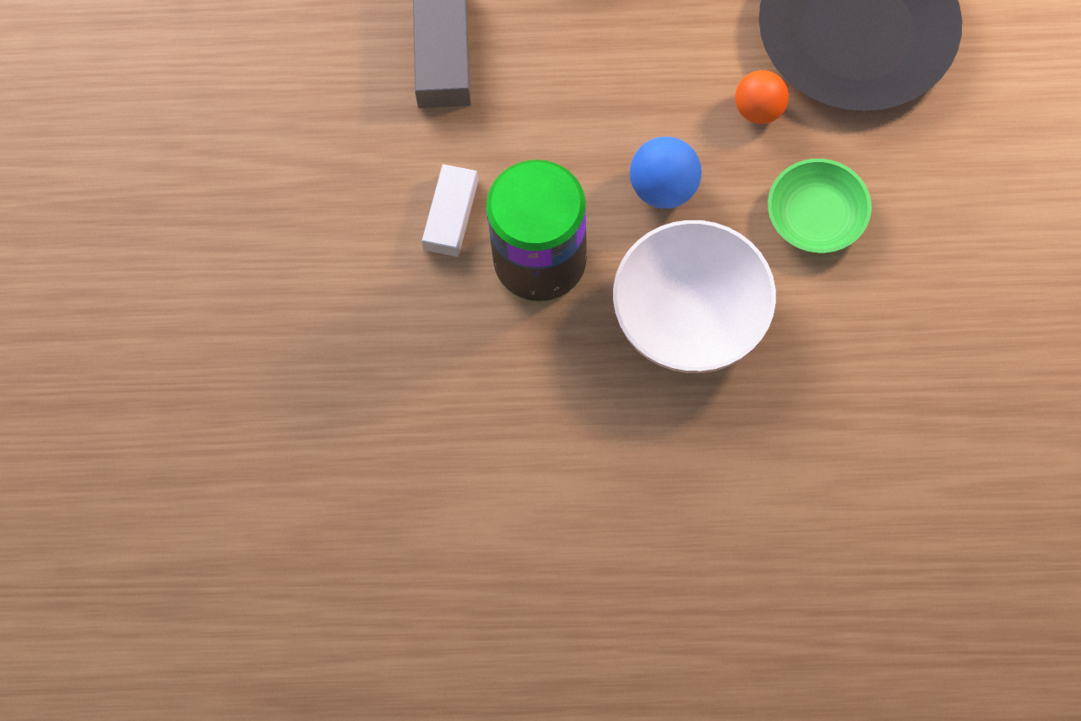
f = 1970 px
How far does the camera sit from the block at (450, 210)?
About 5.1 ft from the camera.

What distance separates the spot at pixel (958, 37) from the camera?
Around 5.2 ft.

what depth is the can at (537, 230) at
That's 4.8 ft.

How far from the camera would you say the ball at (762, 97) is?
I'd estimate 5.1 ft.

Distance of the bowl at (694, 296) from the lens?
About 5.1 ft from the camera.

